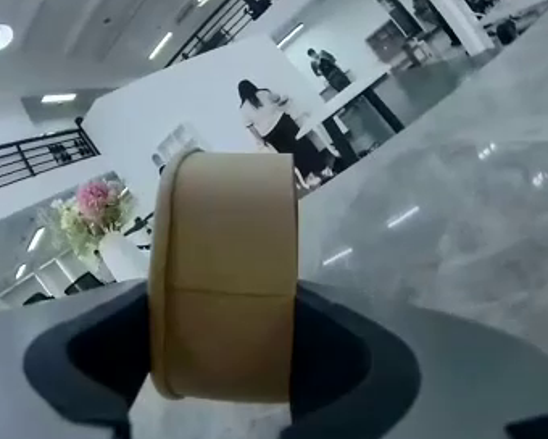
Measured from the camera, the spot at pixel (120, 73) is 5.483 m away.
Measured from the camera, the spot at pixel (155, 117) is 3.489 m away.
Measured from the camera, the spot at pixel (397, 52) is 4.438 m away.
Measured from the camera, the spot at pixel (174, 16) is 5.276 m away.
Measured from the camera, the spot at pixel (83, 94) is 4.403 m away.
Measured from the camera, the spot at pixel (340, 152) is 1.669 m away.
